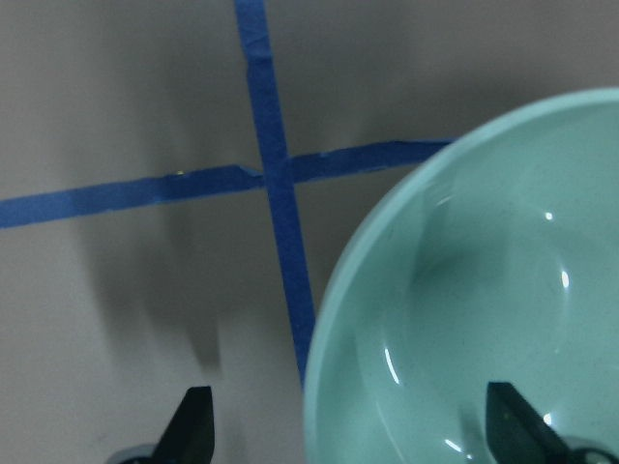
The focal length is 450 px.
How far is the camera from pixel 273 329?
173mm

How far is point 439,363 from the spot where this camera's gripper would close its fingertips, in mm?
39

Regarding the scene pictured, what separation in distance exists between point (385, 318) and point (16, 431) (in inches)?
5.71

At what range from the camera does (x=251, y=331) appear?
0.17 m

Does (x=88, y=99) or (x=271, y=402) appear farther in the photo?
(x=271, y=402)

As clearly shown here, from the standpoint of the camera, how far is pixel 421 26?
0.16 meters

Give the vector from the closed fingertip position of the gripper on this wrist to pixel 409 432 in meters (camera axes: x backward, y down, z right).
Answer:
(-0.004, 0.015, 0.023)

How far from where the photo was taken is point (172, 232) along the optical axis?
0.537ft

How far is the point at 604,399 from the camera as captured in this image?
16.8 centimetres

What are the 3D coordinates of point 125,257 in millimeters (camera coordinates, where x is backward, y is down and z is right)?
(-163, 9, -68)

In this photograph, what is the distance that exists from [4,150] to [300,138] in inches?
4.00

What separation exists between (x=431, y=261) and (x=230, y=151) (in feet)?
0.28

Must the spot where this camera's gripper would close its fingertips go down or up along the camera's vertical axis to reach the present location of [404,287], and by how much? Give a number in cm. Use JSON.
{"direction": "up", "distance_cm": 3.7}

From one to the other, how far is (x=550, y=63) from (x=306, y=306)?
132mm

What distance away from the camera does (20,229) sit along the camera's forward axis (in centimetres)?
15.7

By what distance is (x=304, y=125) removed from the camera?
0.535ft

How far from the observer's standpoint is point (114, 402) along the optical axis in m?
0.17

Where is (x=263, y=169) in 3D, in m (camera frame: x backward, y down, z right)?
(-0.164, -0.023, -0.018)

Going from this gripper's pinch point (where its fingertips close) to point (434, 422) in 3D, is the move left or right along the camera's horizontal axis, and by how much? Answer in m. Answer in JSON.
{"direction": "right", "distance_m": 0.034}

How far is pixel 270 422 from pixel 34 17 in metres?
0.17

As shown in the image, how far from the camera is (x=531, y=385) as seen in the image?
17.4cm

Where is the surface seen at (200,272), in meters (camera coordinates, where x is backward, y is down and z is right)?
(-0.167, 0.014, -0.041)
